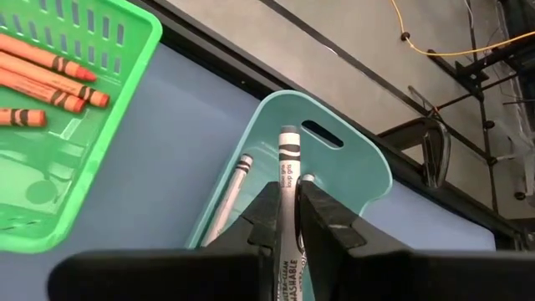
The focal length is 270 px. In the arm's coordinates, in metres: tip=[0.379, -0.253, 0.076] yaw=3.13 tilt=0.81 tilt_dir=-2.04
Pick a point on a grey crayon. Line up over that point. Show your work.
Grey crayon: pixel (287, 159)
Where the gripper would land: (230, 217)
Gap right in the picture: about -0.007 m, ignoring height (the point only appears right of the landing spot because of the viewpoint)
Gap up in the picture: about 0.012 m
Picture right, in the arm's axes = (cos(yaw), sin(yaw)) = (cos(3.13), sin(3.13)) = (-1.000, 0.012)
Picture up, in the arm's axes = (-sin(yaw), cos(yaw)) = (-0.012, -1.000)
Move = gap right * picture right + gap up * picture up = -0.007 * (-1.000, 0.012) + 0.012 * (-0.012, -1.000) = (0.007, -0.012) m
New position = tip + move = (0.379, -0.253) + (0.007, -0.012) = (0.386, -0.265) m
Length of the move = sqrt(0.007^2 + (-0.012)^2) = 0.014 m
Already lined up (within 0.02 m)? 0.014 < 0.02, so yes
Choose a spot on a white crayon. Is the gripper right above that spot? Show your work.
White crayon: pixel (234, 192)
Where the gripper would land: (230, 217)
Gap right in the picture: about -0.016 m
Gap up in the picture: about 0.005 m
Picture right, in the arm's axes = (cos(yaw), sin(yaw)) = (cos(3.13), sin(3.13)) = (-1.000, 0.012)
Picture up, in the arm's axes = (-sin(yaw), cos(yaw)) = (-0.012, -1.000)
Move = gap right * picture right + gap up * picture up = -0.016 * (-1.000, 0.012) + 0.005 * (-0.012, -1.000) = (0.016, -0.005) m
New position = tip + move = (0.379, -0.253) + (0.016, -0.005) = (0.395, -0.258) m
Length of the move = sqrt(0.016^2 + (-0.005)^2) = 0.017 m
Lined up (within 0.02 m)? 0.017 < 0.02, so yes
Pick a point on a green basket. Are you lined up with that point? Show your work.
Green basket: pixel (75, 125)
Where the gripper would land: (230, 217)
Gap right in the picture: about -0.096 m
Gap up in the picture: about 0.045 m
Picture right, in the arm's axes = (cos(yaw), sin(yaw)) = (cos(3.13), sin(3.13)) = (-1.000, 0.012)
Picture up, in the arm's axes = (-sin(yaw), cos(yaw)) = (-0.012, -1.000)
Move = gap right * picture right + gap up * picture up = -0.096 * (-1.000, 0.012) + 0.045 * (-0.012, -1.000) = (0.095, -0.046) m
New position = tip + move = (0.379, -0.253) + (0.095, -0.046) = (0.474, -0.299) m
Length of the move = sqrt(0.095^2 + (-0.046)^2) = 0.106 m
Lined up (within 0.02 m)? 0.106 >= 0.02, so no
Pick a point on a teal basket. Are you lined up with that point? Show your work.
Teal basket: pixel (335, 167)
Where the gripper would land: (230, 217)
Gap right in the picture: about 0.070 m
Gap up in the picture: about 0.036 m
Picture right, in the arm's axes = (cos(yaw), sin(yaw)) = (cos(3.13), sin(3.13)) = (-1.000, 0.012)
Picture up, in the arm's axes = (-sin(yaw), cos(yaw)) = (-0.012, -1.000)
Move = gap right * picture right + gap up * picture up = 0.070 * (-1.000, 0.012) + 0.036 * (-0.012, -1.000) = (-0.070, -0.035) m
New position = tip + move = (0.379, -0.253) + (-0.070, -0.035) = (0.309, -0.288) m
Length of the move = sqrt((-0.070)^2 + (-0.035)^2) = 0.078 m
Lined up (within 0.02 m)? 0.078 >= 0.02, so no
